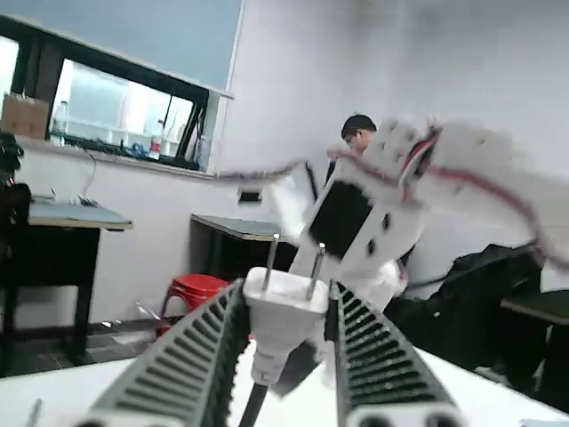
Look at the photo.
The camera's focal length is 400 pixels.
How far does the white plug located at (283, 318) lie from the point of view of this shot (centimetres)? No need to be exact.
about 12 centimeters
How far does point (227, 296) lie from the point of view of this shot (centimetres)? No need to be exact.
about 12 centimeters
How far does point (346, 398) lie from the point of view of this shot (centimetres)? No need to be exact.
about 8 centimeters
